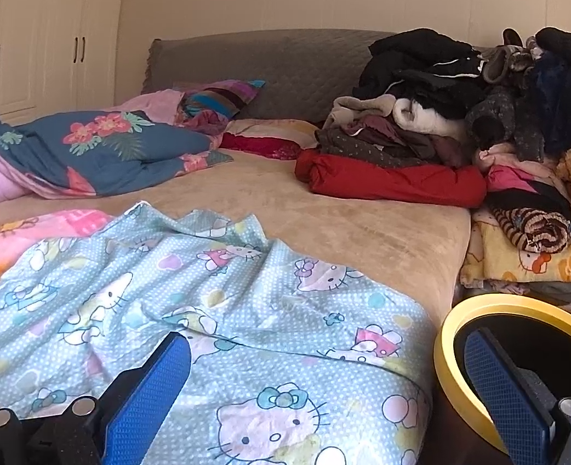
**Tell me how far into the scene the Hello Kitty sheet seen at column 226, row 335 sits, measured from the camera.
A. 0.985 m
B. 0.353 m
C. 0.590 m
D. 0.211 m**
B

**Tell me how far into the scene the surface at column 74, row 241 sits, measured from the camera.
A. 1.148 m
B. 1.831 m
C. 0.451 m
D. 0.720 m**
C

**Tell me how far into the scene the surface at column 319, row 295 sits, measured from the camera.
A. 0.419 m
B. 0.286 m**
A

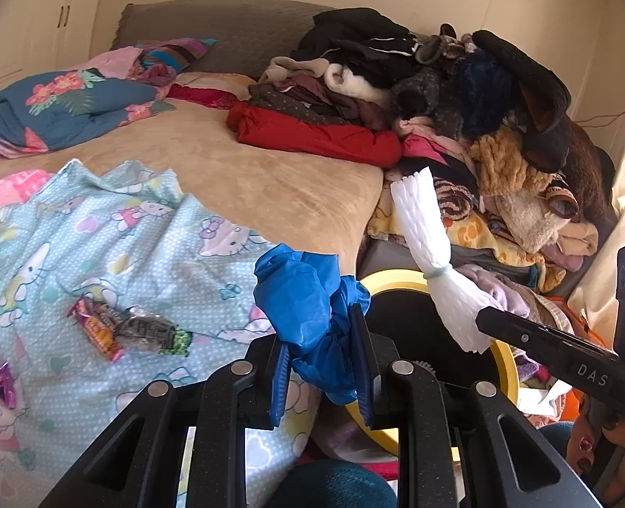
**Tell me how far into the scene the Hello Kitty sheet seen at column 95, row 244 sits, measured from the camera.
A. 0.510 m
B. 0.285 m**
B

**Tell me how far into the scene the crumpled blue glove seen at column 305, row 297 sits, measured from the camera.
A. 0.049 m
B. 0.101 m**
B

**Tell me how far into the scene the surface at column 224, row 89 sits, measured from the camera.
A. 1.042 m
B. 1.948 m**
A

